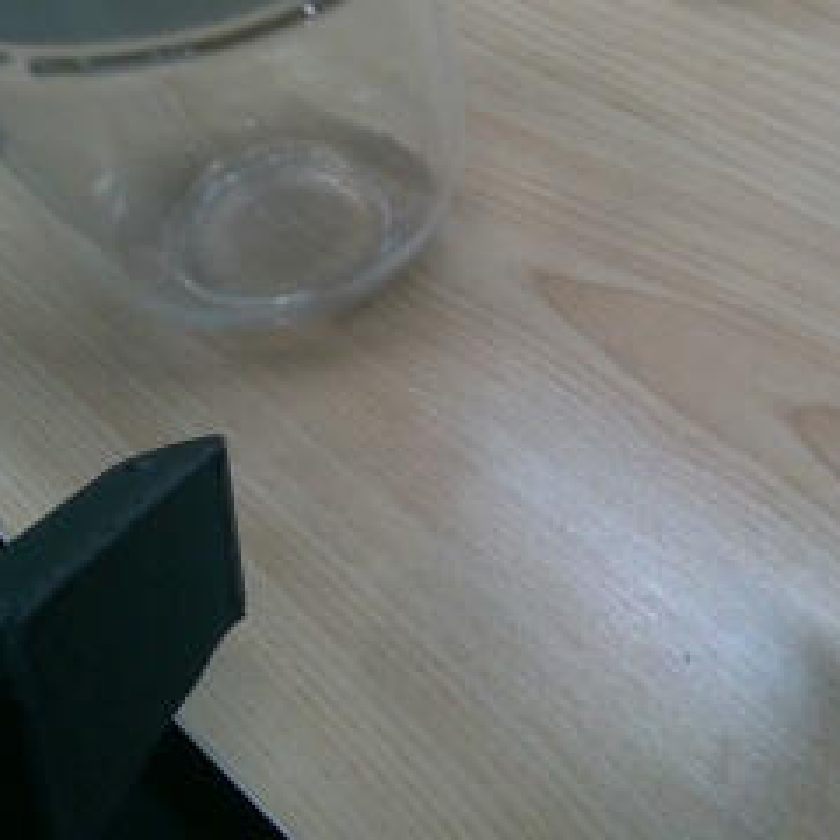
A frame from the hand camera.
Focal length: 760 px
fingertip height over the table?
0.020 m
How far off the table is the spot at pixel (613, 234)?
0.000 m
